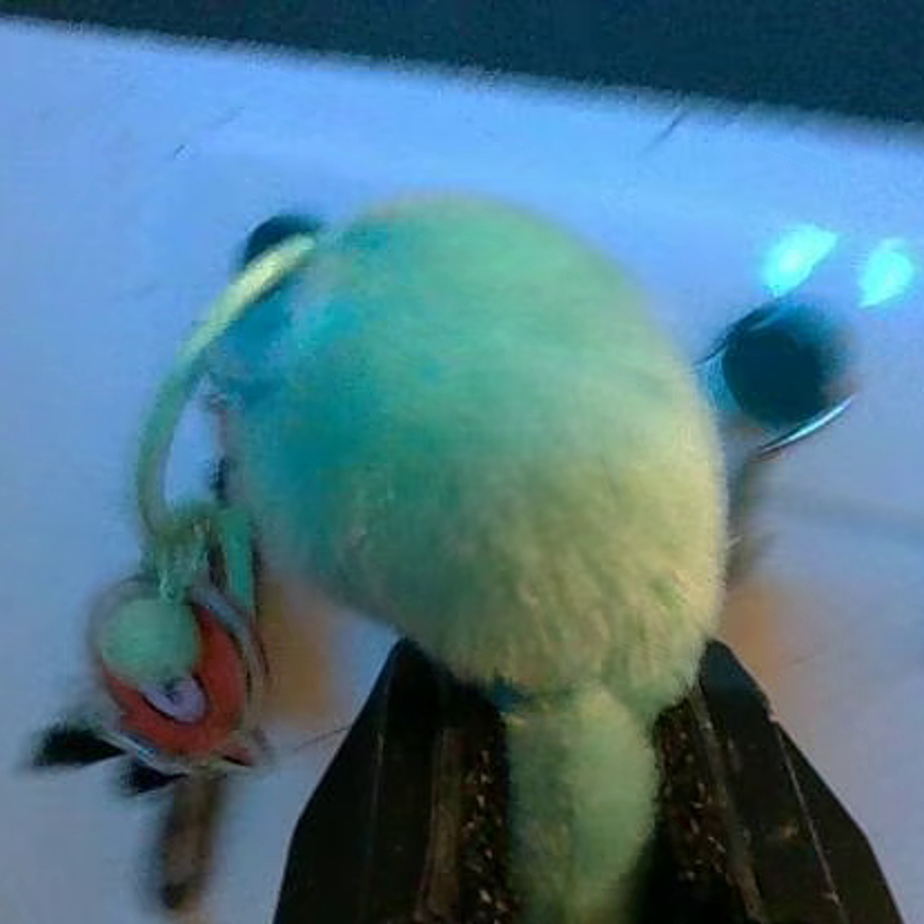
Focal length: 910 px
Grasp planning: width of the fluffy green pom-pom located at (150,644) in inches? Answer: 0.5in
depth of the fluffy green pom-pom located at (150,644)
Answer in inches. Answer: 4.8in
